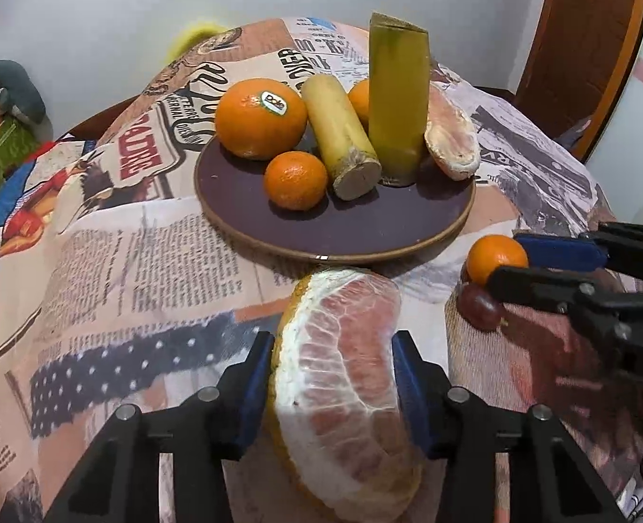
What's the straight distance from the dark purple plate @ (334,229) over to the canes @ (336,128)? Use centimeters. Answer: 6.5 centimetres
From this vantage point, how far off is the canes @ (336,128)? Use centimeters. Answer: 16.9 centimetres
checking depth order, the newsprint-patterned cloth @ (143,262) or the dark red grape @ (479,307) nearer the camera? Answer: the dark red grape
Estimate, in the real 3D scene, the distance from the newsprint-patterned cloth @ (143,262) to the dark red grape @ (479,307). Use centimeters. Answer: 18.3 centimetres
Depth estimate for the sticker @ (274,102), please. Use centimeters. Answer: 16.7 centimetres
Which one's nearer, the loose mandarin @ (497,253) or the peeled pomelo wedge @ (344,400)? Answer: the peeled pomelo wedge
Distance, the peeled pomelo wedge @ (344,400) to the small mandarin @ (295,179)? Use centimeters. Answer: 11.3 centimetres
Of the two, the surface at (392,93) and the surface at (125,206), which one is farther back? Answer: the surface at (125,206)
